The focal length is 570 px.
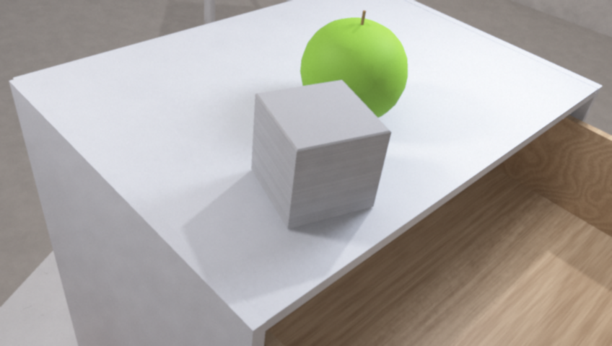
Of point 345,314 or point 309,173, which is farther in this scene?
point 345,314

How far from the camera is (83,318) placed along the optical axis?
57.1 cm

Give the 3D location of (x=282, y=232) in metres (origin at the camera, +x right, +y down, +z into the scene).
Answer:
(-0.014, 0.035, 0.338)

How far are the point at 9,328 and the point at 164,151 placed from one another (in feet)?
1.54

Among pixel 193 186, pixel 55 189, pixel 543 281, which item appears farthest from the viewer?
pixel 543 281

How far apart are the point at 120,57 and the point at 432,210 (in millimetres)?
287

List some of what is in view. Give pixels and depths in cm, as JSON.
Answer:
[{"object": "cube", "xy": [317, 151], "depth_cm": 30.9}]

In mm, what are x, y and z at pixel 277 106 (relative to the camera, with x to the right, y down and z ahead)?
(-17, -39, 333)

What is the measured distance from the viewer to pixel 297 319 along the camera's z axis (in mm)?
440

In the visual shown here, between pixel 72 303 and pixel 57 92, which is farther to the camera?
pixel 72 303

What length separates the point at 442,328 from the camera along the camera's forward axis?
448 millimetres

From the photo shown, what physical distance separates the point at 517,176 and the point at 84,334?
1.599 feet

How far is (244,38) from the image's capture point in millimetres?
527

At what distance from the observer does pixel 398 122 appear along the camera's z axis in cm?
44.4

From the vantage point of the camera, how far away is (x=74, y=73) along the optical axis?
45.1 cm

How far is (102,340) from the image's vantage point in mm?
545

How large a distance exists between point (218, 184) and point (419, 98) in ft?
0.66

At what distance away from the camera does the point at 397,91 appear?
15.93 inches
